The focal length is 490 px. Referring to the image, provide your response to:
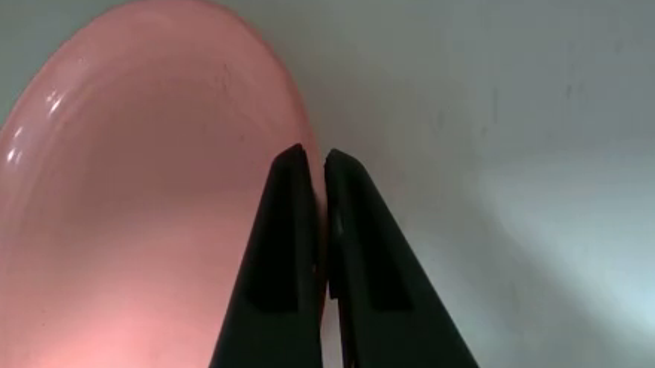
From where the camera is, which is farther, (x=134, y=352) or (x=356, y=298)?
(x=134, y=352)

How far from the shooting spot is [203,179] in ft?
0.508

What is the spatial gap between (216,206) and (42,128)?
0.081 meters

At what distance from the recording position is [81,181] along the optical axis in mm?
173

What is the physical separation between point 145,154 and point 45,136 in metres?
0.046

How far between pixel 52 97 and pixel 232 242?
91mm

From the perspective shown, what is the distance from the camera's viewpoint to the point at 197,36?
0.478 ft

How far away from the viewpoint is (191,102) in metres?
0.153

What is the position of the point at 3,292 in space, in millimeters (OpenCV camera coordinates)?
(-123, 41, 172)

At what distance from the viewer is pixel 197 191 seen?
0.512 feet

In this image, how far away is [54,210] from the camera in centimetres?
17.5

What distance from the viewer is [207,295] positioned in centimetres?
15.2

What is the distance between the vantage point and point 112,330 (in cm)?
16.3

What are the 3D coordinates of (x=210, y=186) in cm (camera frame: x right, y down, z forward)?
(-3.8, 0.1, 15.4)

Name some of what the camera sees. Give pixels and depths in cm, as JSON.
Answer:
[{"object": "plate", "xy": [121, 207], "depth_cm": 16.7}]

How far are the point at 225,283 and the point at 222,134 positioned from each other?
47 millimetres

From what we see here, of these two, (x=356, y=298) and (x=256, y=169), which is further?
(x=256, y=169)
